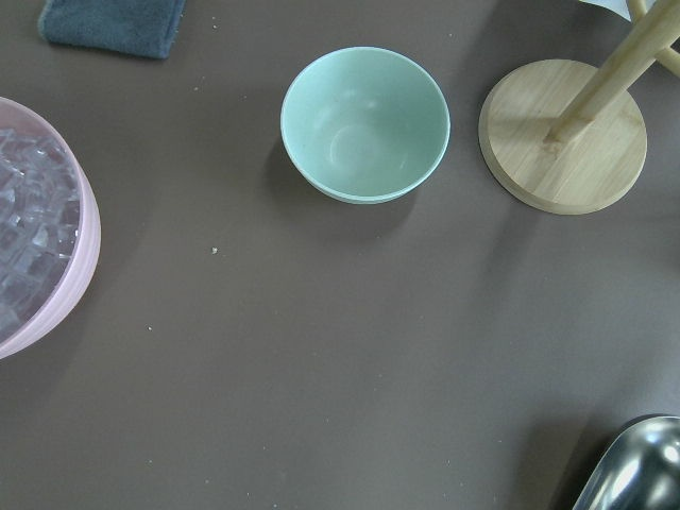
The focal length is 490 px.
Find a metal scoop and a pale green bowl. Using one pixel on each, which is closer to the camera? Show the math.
Metal scoop: pixel (635, 475), depth ≈ 36.1 cm
Pale green bowl: pixel (367, 124), depth ≈ 43.8 cm
Compare the depths: 36.1 < 43.8
Closer to the camera: metal scoop
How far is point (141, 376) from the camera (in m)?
0.39
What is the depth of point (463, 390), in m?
0.39
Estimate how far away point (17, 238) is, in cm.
35.9
